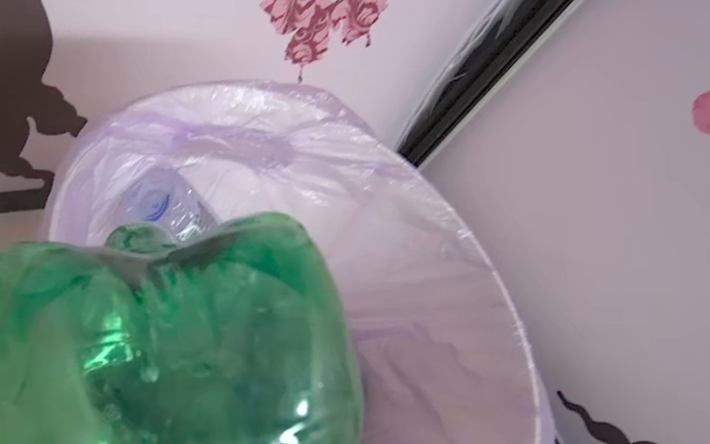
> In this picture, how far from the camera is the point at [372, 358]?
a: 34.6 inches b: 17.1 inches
b
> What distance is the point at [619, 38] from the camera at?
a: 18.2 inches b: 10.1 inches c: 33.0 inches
c
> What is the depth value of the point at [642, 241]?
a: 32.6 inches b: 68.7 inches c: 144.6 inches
a
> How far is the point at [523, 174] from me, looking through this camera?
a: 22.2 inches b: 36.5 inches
b
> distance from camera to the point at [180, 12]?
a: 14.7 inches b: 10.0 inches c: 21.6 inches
c
